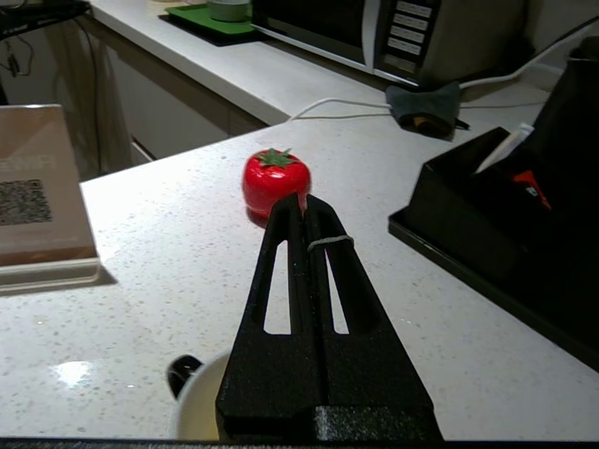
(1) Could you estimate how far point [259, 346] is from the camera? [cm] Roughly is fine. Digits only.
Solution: 8
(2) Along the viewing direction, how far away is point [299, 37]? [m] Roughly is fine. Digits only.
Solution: 0.87
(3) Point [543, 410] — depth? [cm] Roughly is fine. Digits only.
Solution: 32
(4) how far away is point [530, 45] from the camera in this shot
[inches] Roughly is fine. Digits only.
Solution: 34
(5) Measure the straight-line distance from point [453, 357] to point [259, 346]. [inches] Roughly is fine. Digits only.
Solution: 13
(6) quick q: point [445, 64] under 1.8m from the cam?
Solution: Yes
